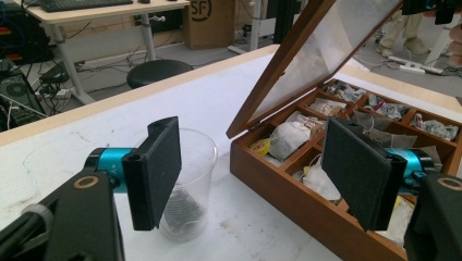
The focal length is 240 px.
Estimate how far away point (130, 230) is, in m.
0.235
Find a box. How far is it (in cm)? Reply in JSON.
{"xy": [209, 13], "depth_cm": 246.1}
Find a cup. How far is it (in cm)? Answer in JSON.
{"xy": [183, 221], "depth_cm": 20.1}
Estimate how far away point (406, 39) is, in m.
2.959
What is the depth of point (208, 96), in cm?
45.5
